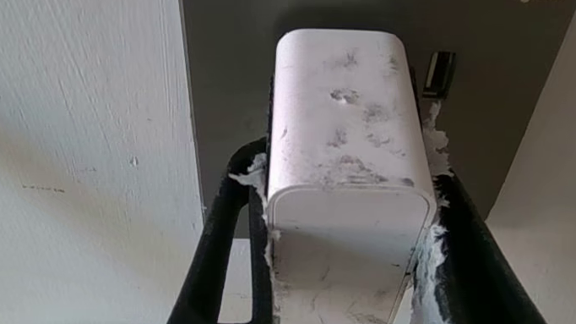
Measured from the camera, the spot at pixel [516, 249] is 18.5 centimetres away.
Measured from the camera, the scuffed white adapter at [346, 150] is 10.1 centimetres away.
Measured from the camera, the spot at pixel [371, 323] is 12.0 centimetres away.
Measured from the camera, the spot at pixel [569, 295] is 20.0 centimetres away.
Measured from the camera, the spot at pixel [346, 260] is 10.6 centimetres away.
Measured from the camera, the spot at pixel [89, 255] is 19.2 centimetres away.
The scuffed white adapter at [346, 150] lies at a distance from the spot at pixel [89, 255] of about 12.7 centimetres.
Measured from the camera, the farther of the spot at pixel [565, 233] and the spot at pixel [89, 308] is the spot at pixel [89, 308].
